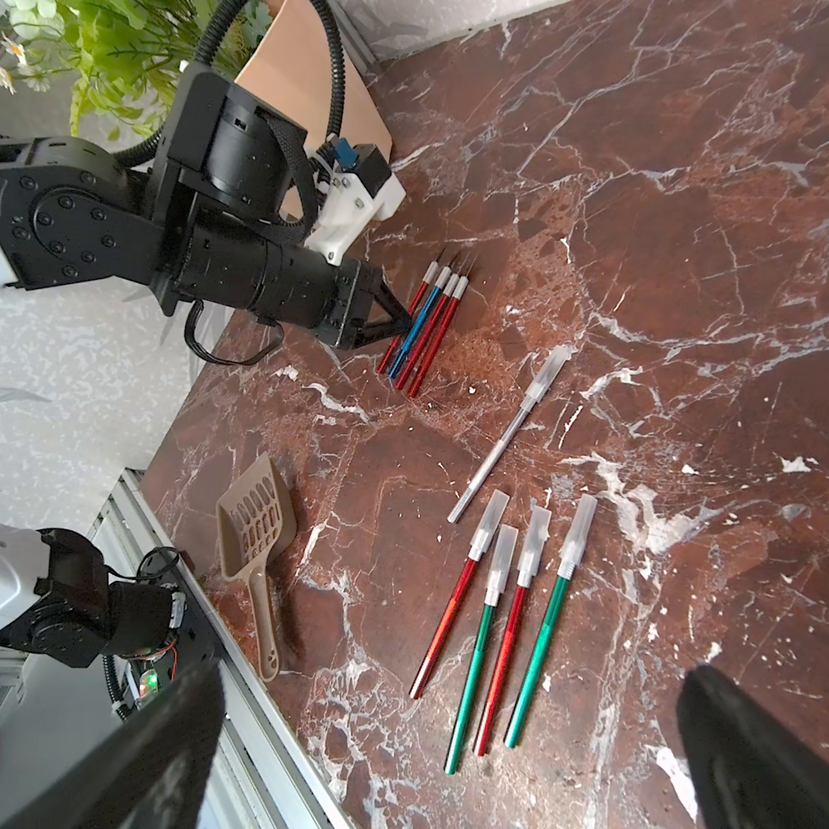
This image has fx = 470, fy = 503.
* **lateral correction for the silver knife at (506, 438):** right
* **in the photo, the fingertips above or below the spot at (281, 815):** above
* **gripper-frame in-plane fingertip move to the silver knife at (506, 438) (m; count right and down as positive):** 0.04, 0.08
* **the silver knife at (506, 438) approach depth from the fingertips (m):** 0.24
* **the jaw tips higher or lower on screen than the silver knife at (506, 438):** lower
